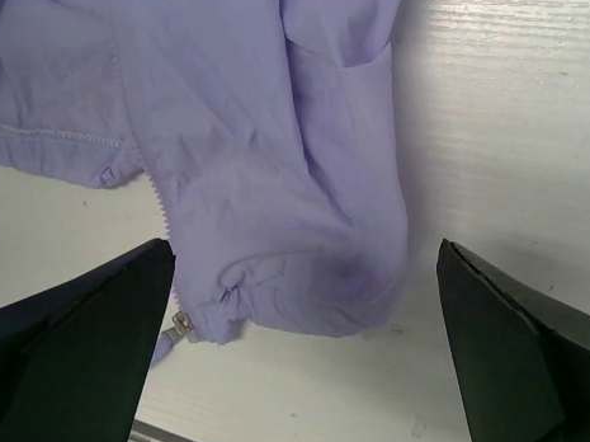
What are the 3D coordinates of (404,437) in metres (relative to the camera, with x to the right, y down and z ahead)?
(0.055, 0.108, 0.250)

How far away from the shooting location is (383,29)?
0.167 meters

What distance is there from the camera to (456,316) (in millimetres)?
131

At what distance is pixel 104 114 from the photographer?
0.263m

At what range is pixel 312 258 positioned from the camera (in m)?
0.233

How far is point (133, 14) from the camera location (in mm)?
219

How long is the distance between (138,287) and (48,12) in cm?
20.0

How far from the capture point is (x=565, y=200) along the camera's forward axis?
194 millimetres

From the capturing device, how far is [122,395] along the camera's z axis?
0.388ft

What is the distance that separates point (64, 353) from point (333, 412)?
19.7cm

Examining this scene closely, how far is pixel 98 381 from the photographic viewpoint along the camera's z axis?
10.6cm

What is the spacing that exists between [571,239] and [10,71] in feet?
0.960

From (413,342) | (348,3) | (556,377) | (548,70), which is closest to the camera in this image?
(556,377)

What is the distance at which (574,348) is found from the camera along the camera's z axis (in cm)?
7.1

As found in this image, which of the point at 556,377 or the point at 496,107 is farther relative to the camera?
the point at 496,107

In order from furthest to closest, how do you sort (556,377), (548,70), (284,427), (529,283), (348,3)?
(284,427) > (529,283) > (548,70) > (348,3) > (556,377)

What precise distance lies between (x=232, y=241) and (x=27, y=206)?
0.150m

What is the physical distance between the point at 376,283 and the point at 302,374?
83 mm

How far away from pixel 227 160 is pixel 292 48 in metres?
0.066

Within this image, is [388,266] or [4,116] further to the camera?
[4,116]

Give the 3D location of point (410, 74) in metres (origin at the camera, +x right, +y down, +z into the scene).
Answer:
(0.049, -0.062, 0.206)

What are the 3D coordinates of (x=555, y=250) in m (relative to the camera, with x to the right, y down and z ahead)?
(0.108, 0.012, 0.201)
